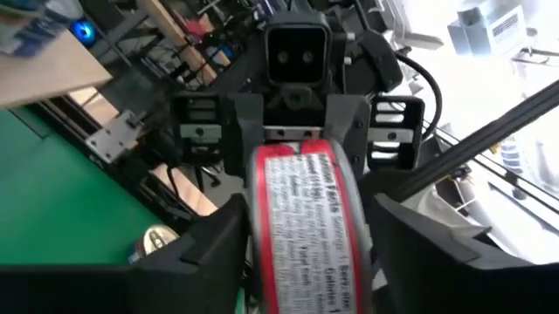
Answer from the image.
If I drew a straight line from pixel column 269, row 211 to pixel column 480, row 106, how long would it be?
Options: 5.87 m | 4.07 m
4.07 m
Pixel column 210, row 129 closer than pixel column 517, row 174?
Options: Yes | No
Yes
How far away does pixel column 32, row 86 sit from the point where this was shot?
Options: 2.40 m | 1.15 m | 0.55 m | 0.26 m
0.26 m
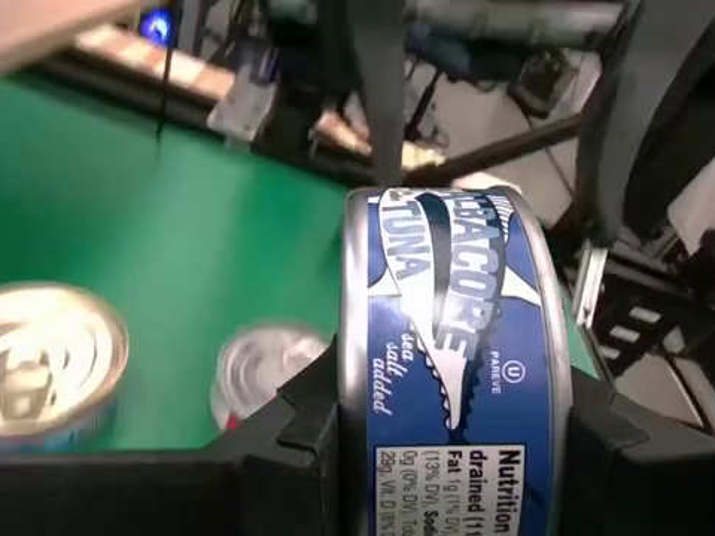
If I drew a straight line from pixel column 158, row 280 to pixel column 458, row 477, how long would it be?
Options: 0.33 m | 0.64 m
0.33 m
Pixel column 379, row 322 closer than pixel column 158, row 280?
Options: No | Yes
Yes
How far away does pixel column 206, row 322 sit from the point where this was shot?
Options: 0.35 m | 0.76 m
0.35 m
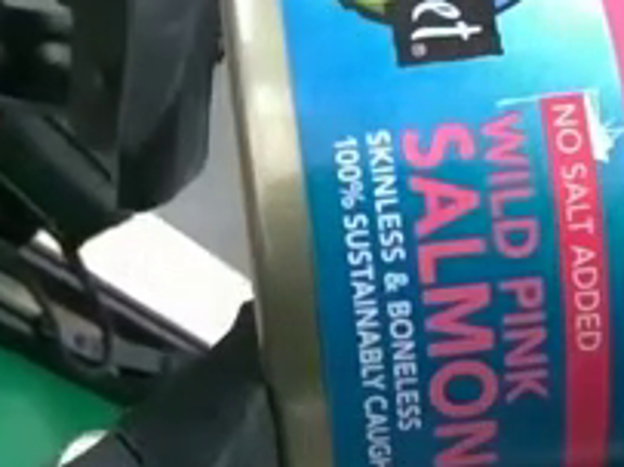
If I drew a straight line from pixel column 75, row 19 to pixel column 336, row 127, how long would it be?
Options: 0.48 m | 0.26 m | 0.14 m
0.14 m
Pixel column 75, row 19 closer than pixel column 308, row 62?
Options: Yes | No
No
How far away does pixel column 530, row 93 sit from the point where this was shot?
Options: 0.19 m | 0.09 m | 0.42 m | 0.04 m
0.09 m
